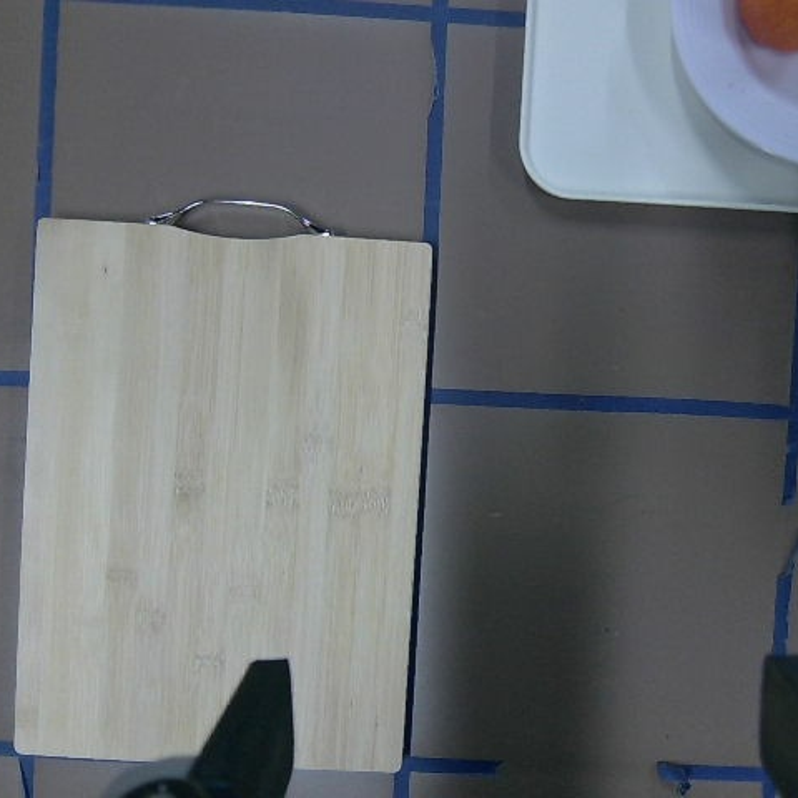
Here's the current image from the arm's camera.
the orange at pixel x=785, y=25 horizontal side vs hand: right
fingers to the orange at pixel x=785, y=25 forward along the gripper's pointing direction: 319 millimetres
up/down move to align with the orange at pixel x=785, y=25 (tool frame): 243 millimetres up
